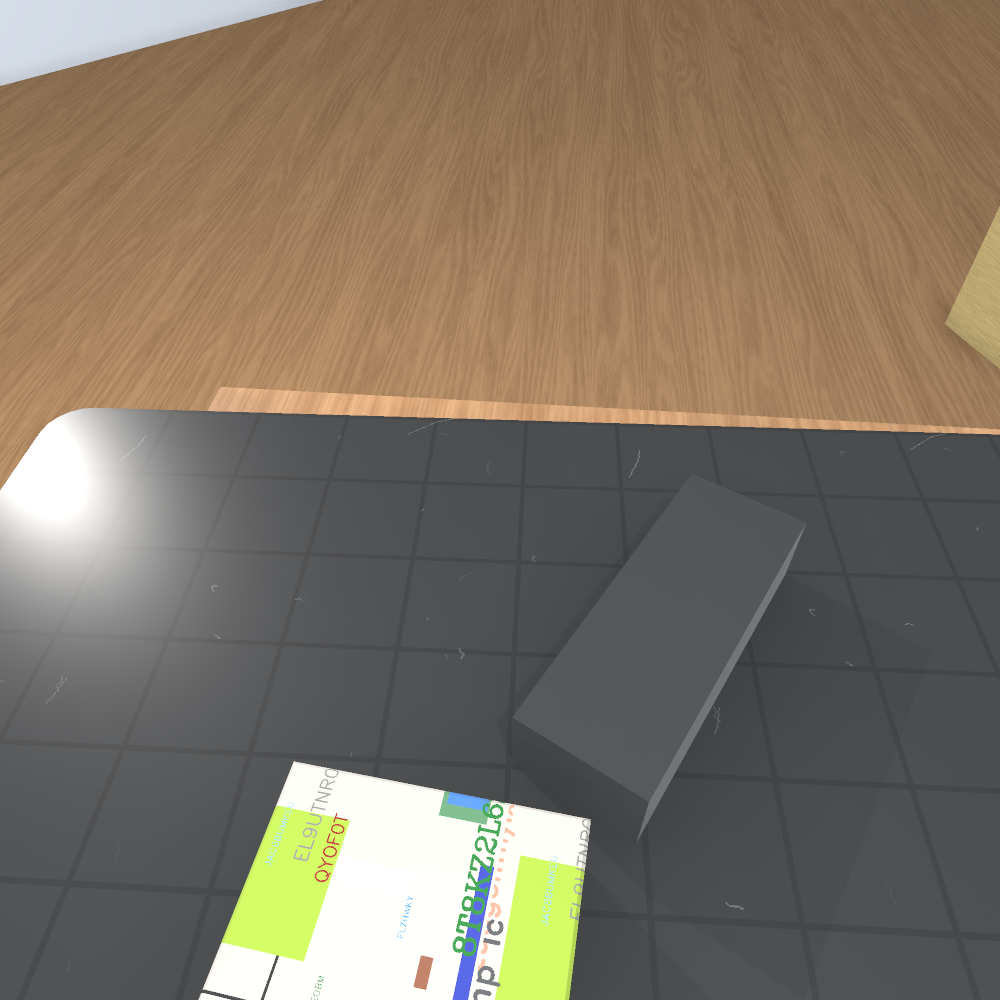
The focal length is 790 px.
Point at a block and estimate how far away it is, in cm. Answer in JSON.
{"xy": [654, 654], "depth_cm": 20.7}
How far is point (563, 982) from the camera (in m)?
0.152
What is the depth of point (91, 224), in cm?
191.6
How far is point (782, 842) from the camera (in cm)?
19.8
